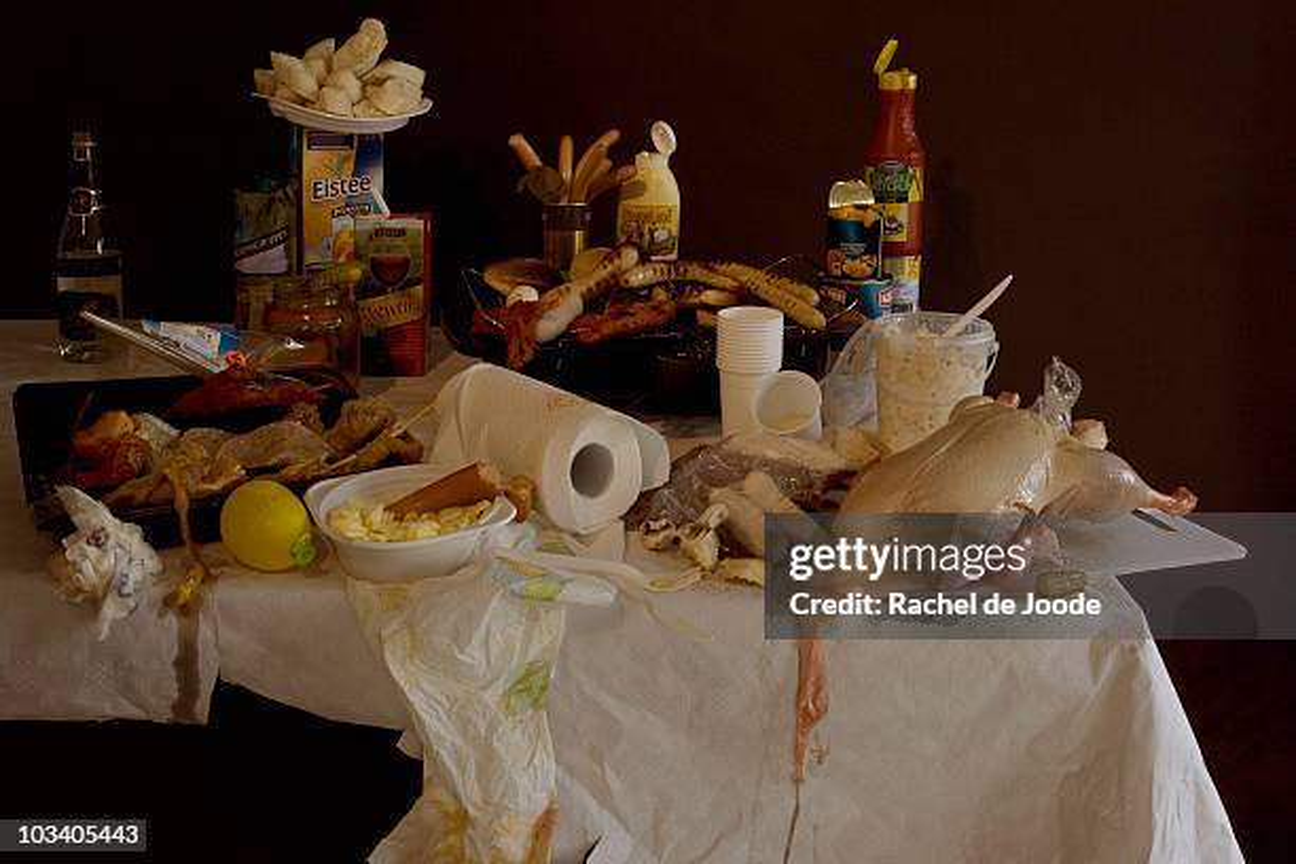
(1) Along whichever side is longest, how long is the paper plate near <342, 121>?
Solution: 21 cm
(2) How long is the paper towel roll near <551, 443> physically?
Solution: 23 cm
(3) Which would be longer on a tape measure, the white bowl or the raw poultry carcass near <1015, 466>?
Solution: The raw poultry carcass
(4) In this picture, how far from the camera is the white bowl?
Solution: 224 cm
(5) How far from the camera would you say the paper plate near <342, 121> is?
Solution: 296 cm
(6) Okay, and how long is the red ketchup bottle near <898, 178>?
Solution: 32 cm
